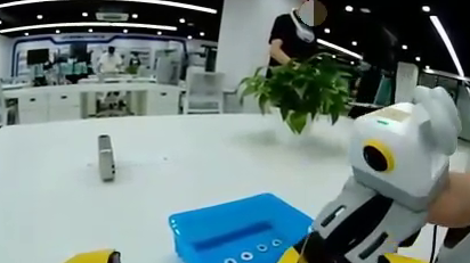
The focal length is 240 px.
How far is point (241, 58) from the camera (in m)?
3.281
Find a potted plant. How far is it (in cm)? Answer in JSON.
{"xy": [305, 90], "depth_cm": 70.7}
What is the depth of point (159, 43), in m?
4.734
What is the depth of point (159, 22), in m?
4.587
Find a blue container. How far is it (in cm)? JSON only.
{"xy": [232, 244], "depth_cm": 31.0}
